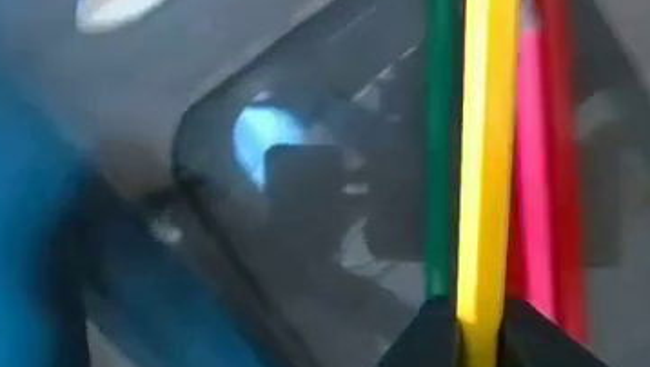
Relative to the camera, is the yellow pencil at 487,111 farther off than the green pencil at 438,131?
no
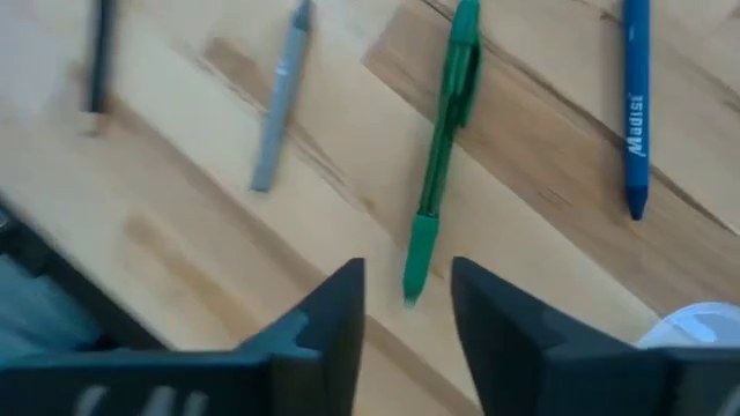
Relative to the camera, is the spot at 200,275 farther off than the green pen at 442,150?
yes
